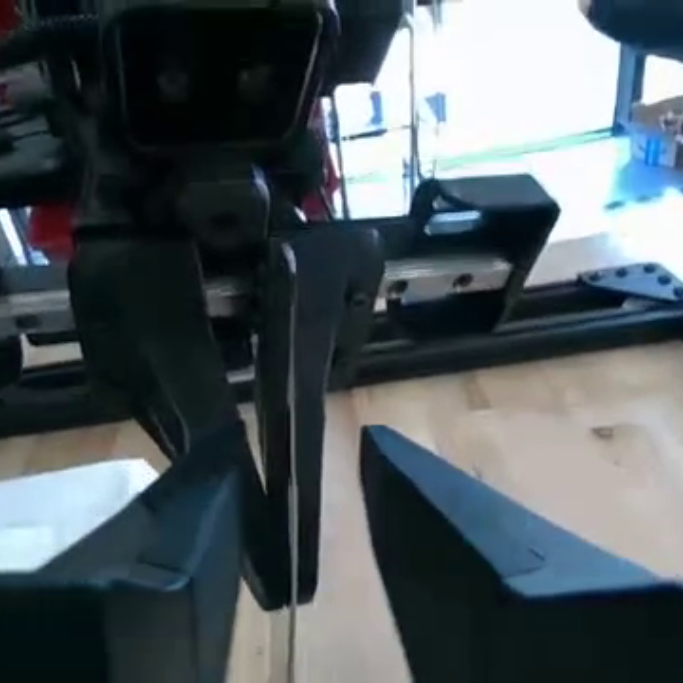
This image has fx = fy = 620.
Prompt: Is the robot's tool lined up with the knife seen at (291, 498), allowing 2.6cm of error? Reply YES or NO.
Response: YES

